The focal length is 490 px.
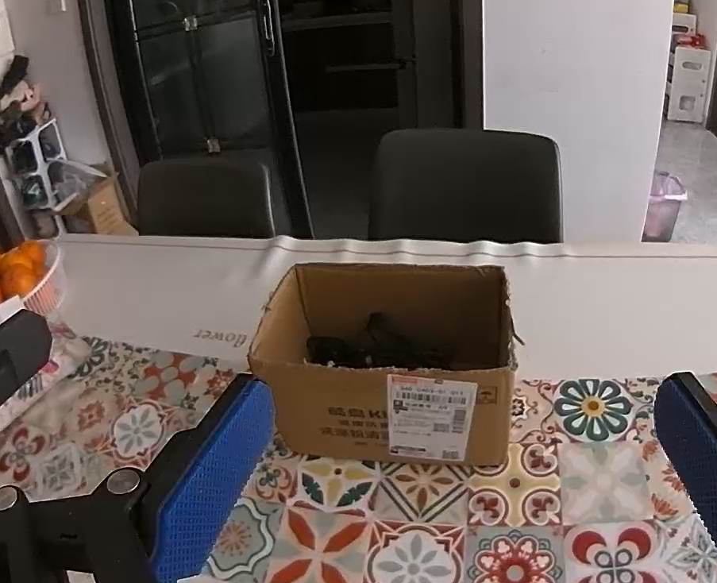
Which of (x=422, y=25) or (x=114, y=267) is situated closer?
(x=114, y=267)

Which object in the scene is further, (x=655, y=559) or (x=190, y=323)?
(x=190, y=323)

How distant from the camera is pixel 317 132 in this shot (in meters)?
3.027

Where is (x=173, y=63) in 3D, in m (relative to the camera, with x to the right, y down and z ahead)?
(-0.797, -0.883, 1.742)

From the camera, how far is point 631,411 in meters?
0.484

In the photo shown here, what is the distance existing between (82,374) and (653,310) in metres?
0.856

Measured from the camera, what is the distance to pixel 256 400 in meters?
0.116

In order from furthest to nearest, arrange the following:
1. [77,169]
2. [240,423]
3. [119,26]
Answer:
[77,169]
[119,26]
[240,423]

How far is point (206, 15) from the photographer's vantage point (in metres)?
1.585

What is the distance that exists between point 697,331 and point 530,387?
10.24 inches

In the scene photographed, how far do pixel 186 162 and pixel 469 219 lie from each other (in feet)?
2.000

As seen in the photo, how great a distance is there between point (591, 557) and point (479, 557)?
105mm

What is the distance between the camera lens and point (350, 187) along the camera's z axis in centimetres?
263.3

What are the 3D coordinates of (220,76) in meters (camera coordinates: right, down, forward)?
(-0.575, -0.810, 1.740)

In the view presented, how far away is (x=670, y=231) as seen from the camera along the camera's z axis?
1822 millimetres

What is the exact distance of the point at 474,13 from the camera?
1263mm

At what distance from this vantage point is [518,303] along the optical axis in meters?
0.665

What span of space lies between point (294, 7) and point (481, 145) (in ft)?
4.232

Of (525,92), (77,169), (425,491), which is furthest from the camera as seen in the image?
(77,169)

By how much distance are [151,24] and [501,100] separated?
142.2 centimetres

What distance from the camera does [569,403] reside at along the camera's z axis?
0.518 meters

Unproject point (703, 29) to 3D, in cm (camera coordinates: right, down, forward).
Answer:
(253.8, -197.8, 262.1)

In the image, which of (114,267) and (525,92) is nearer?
(114,267)
